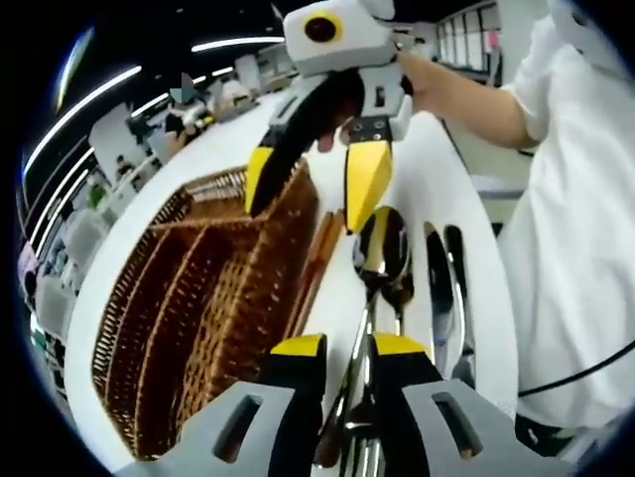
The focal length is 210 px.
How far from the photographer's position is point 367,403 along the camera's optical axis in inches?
4.04

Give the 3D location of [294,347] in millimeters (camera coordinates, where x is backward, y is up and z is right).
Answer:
(-89, -48, -19)

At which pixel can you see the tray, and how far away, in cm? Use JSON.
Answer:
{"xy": [198, 298], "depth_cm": 16.1}

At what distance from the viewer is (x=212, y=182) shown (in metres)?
0.261

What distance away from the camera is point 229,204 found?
0.272 meters

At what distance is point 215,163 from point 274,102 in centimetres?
69.1

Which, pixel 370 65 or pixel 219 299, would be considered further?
pixel 219 299

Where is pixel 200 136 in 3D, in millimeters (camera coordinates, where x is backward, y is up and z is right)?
(-875, 596, -748)

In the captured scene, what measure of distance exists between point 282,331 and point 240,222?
0.317 ft

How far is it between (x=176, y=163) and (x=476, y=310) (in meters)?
1.003

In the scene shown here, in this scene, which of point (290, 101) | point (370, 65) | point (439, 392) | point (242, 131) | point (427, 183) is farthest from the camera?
point (242, 131)

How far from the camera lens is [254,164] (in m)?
0.132

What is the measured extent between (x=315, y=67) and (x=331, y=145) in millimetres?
72

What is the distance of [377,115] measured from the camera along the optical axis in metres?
0.103

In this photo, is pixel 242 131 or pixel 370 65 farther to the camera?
pixel 242 131

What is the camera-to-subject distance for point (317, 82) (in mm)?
130

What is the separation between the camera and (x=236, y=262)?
0.193 metres

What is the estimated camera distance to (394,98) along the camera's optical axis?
0.102 meters
